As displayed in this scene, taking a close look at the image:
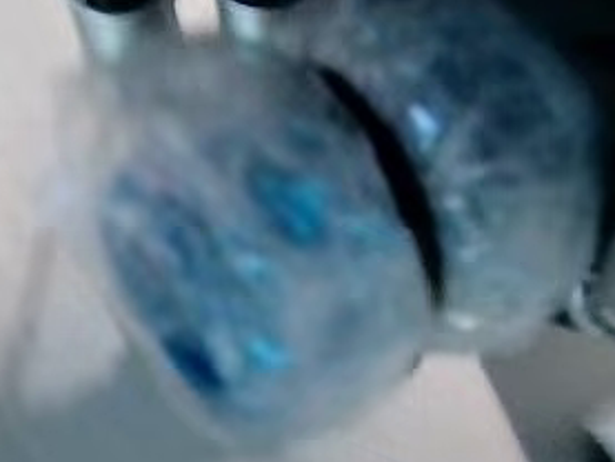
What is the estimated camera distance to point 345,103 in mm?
89

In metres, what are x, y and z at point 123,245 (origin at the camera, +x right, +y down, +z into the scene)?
(-0.027, 0.002, 0.106)

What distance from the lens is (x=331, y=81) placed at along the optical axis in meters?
0.09

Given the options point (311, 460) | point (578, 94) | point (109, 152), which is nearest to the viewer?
point (578, 94)

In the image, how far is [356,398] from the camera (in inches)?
4.20

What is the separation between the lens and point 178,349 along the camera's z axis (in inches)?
3.99

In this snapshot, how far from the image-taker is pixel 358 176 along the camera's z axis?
8.4 centimetres

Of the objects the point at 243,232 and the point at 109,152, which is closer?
the point at 243,232

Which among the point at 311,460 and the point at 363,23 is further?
the point at 311,460

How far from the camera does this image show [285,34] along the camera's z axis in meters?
0.10

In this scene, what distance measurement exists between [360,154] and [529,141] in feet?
0.06

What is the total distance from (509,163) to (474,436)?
16.25 inches

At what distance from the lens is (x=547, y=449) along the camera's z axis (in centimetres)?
47.3

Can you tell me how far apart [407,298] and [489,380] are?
407mm

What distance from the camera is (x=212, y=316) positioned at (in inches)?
3.71

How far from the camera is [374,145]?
86 mm

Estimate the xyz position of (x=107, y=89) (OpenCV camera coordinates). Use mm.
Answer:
(-30, -20, 113)

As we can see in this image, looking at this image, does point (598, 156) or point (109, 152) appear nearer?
point (598, 156)

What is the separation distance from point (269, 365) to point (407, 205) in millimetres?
30

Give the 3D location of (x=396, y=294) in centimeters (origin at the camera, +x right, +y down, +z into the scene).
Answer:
(1.1, 0.8, 8.8)

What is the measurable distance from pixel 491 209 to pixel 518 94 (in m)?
0.01

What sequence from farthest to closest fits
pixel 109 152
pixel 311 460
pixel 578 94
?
pixel 311 460, pixel 109 152, pixel 578 94

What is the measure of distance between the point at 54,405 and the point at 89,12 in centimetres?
30.2
